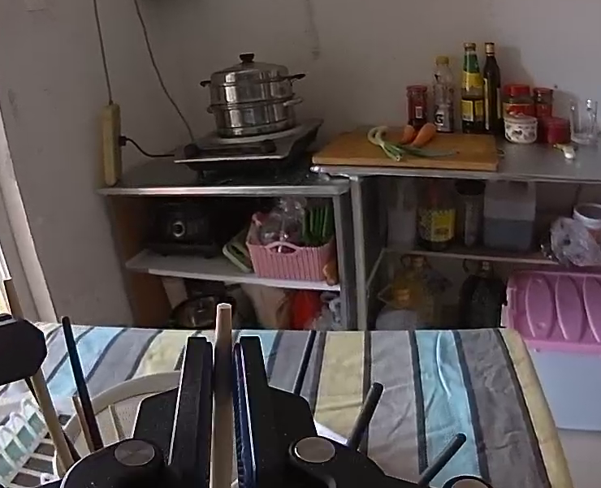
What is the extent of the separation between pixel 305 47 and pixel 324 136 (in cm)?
29.2

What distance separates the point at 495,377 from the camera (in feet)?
1.55

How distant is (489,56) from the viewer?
1307 mm

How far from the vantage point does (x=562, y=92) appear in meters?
1.29

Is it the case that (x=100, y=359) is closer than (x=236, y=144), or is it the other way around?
(x=100, y=359)

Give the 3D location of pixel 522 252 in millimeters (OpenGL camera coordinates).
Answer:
(659, -30, -1375)

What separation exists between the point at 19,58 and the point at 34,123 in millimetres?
178

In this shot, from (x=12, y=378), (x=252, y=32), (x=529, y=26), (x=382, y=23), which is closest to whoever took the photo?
(x=12, y=378)

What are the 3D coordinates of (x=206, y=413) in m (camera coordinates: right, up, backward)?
(-0.017, -0.032, -0.089)

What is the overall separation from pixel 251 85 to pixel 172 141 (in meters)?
0.51

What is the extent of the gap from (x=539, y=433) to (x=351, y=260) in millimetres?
882

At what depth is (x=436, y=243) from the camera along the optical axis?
1.48 m

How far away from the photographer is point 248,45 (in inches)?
61.57

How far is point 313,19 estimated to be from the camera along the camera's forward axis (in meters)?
1.47

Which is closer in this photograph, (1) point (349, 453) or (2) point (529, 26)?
(1) point (349, 453)

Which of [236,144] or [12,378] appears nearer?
[12,378]

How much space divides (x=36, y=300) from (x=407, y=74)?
1.28 metres

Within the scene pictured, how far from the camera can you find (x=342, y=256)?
124.6cm

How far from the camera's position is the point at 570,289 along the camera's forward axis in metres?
1.29

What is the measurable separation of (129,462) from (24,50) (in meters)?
1.32

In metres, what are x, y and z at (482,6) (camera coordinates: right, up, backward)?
(0.561, 0.681, -1.292)

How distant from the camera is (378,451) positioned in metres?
0.40

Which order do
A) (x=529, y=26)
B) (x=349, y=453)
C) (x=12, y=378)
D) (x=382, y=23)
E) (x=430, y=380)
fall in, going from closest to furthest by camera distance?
(x=349, y=453), (x=12, y=378), (x=430, y=380), (x=529, y=26), (x=382, y=23)
